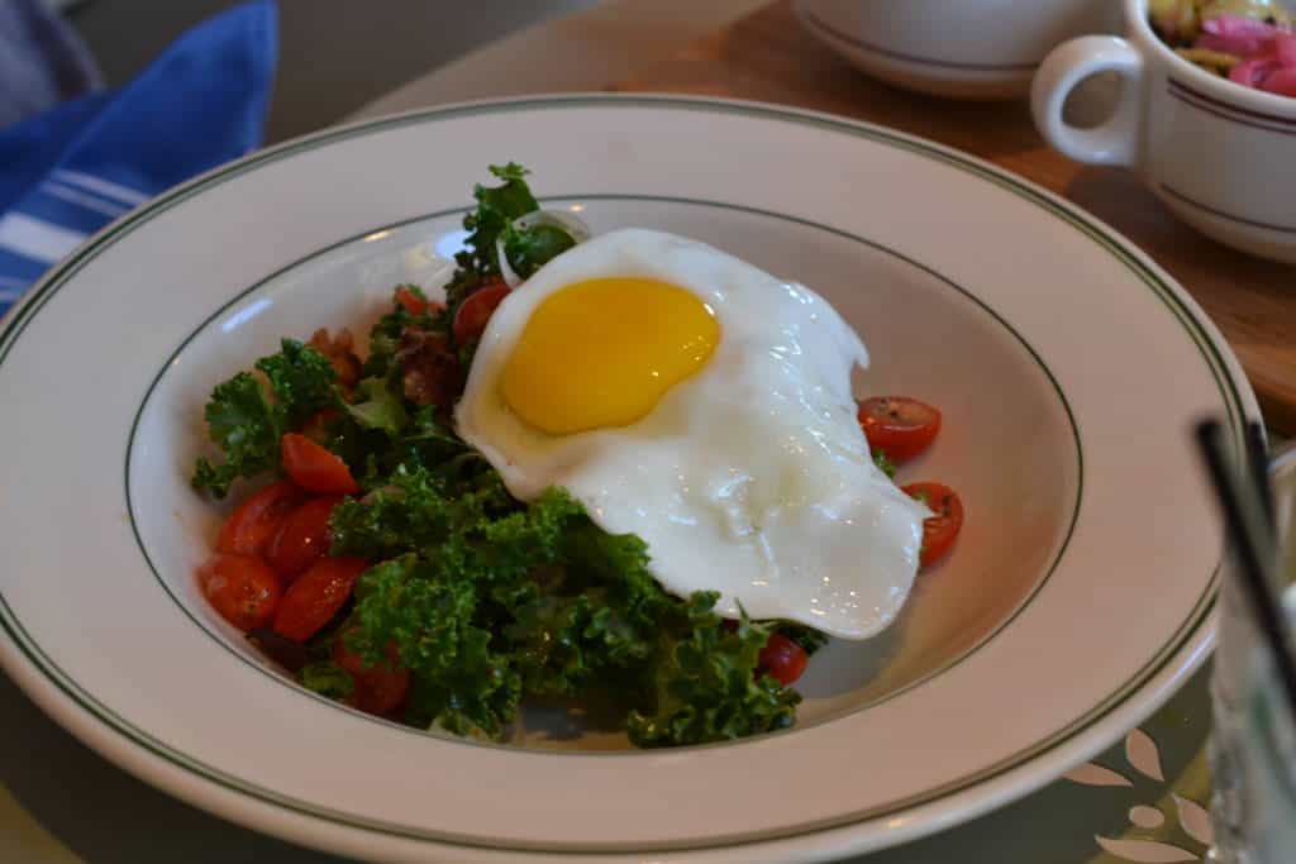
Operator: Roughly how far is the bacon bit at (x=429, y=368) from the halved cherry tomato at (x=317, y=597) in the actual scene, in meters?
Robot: 0.065 meters
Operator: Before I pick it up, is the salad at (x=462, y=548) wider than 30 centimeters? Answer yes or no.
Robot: No
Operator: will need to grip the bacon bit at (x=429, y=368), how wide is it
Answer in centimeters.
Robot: 1.4 centimeters
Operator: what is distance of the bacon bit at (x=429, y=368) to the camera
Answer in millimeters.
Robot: 475 millimeters
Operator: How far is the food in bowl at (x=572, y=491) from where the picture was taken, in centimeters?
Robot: 42.4 centimeters
